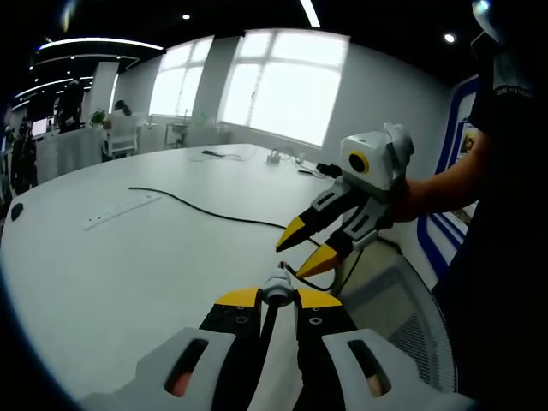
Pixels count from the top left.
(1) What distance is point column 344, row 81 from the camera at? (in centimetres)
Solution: 185.2 centimetres
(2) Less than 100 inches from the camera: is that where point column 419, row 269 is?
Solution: yes
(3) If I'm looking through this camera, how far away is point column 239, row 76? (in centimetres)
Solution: 239.6 centimetres
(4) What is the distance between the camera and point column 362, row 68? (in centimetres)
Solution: 167.7 centimetres
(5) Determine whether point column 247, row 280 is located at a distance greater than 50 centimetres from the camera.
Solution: no
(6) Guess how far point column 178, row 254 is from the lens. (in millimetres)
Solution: 337 millimetres
